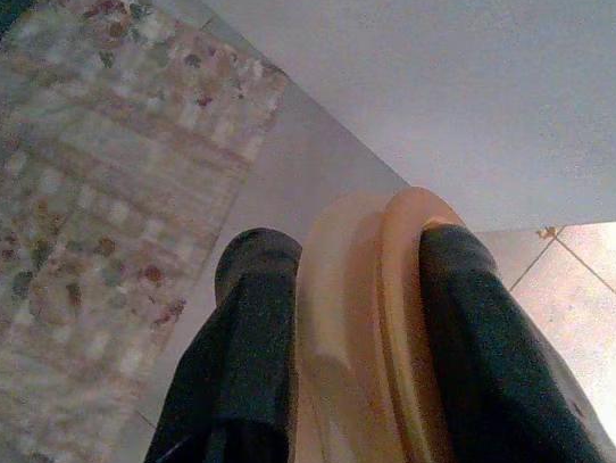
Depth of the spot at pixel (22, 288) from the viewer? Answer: Its depth is about 0.645 meters.
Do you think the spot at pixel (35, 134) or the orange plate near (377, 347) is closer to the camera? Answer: The orange plate near (377, 347) is in front.
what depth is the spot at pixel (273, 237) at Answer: Around 0.091 meters.
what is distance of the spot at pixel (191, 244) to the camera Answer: Its depth is about 0.654 meters.
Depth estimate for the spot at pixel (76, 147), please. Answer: Looks like 0.647 meters.
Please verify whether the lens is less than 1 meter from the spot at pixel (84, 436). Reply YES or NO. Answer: YES.
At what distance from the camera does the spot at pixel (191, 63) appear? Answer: Its depth is about 0.653 meters.
